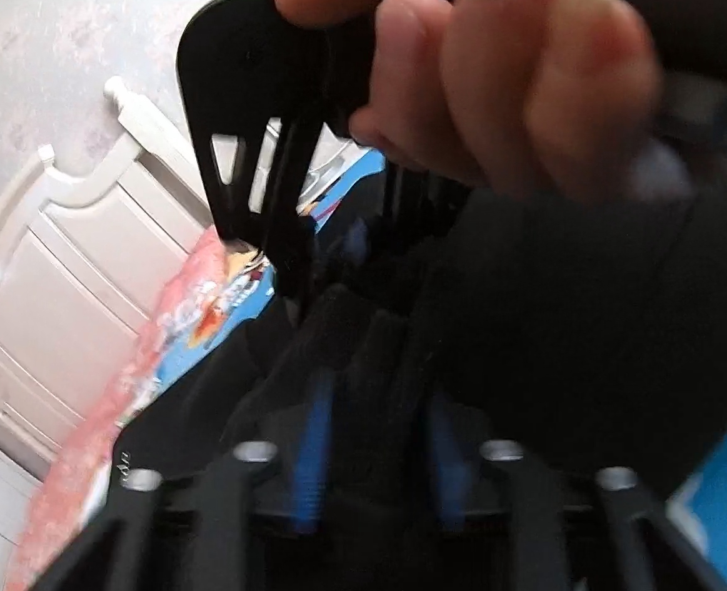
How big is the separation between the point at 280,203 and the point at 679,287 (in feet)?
0.478

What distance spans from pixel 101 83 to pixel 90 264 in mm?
491

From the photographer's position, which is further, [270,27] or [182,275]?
[182,275]

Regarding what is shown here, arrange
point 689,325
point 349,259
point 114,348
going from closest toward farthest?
1. point 689,325
2. point 349,259
3. point 114,348

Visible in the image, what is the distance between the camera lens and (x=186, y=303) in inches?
27.77

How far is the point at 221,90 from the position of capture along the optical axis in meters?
0.092

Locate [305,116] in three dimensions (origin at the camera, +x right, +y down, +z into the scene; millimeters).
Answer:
(-18, -53, 105)

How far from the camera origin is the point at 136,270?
91.1 cm

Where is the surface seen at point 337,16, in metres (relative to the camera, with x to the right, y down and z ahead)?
(-0.007, -0.065, 0.074)

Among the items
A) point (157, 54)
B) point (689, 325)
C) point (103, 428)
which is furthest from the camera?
point (103, 428)

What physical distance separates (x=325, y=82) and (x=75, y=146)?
42.12 inches

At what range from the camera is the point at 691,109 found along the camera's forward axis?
0.134 feet

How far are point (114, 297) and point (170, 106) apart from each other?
0.544m

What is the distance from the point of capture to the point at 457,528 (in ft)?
0.203

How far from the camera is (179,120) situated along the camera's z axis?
30.97 inches

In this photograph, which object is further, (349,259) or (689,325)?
(349,259)

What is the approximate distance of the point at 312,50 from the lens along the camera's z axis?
0.091 m

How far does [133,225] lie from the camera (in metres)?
0.853

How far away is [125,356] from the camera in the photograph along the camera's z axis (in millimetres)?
1024

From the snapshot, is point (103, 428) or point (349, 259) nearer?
point (349, 259)

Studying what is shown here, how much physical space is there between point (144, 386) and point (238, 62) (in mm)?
770

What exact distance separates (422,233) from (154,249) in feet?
3.078

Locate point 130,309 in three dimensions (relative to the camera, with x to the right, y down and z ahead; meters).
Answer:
(-0.665, 0.045, 0.959)
